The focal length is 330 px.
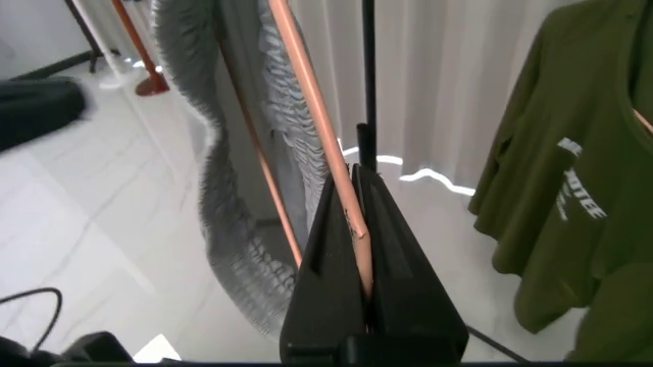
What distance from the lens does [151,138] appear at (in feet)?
6.868

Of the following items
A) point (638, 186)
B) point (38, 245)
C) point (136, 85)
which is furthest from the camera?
point (136, 85)

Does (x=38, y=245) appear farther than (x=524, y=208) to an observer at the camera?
Yes

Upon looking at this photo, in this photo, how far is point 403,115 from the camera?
1504 mm

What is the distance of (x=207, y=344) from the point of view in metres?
1.135

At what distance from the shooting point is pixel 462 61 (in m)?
1.185

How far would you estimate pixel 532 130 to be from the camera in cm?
58.6

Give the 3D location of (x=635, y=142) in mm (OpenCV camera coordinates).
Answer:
(354, -46, 370)

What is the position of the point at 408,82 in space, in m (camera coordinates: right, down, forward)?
(0.345, -0.420, 1.363)

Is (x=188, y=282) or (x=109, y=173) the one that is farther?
(x=109, y=173)

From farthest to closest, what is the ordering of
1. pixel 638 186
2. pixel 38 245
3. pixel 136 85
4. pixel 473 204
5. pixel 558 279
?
pixel 136 85 → pixel 38 245 → pixel 473 204 → pixel 558 279 → pixel 638 186

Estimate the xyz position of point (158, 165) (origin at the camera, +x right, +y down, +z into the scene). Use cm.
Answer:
(-96.2, -9.9, 187.9)

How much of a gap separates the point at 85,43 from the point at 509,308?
12.918 feet

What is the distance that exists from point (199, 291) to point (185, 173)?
0.761 m

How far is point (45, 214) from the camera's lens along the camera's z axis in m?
1.668

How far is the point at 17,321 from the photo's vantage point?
4.105 feet

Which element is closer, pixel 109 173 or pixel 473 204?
pixel 473 204

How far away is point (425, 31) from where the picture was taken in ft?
3.928

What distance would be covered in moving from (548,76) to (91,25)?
3442mm

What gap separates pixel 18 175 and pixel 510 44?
2614 mm

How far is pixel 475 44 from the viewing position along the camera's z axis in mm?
1117

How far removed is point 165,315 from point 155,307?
6.3 centimetres

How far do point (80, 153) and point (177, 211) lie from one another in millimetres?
981
